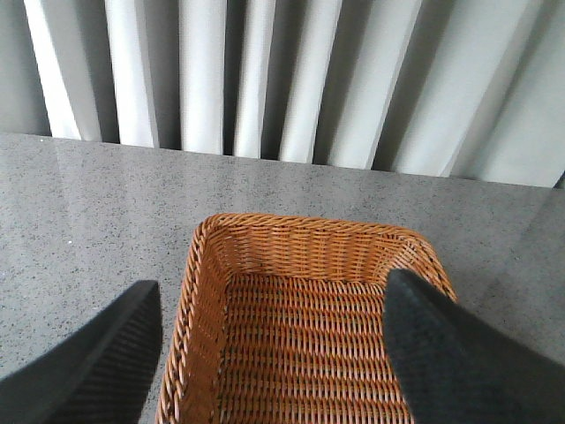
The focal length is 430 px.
### I want to know how far the spot at (154, 132) is from the spot at (433, 240). Answer in inches.
roughly 16.4 in

### Depth check: is the spot at (524, 383) in front of the spot at (433, 240) from the camera's point of view? (Y/N)
Y

### How far does the camera sit from the spot at (165, 58)? Answer in inches.
Looks like 23.3 in.

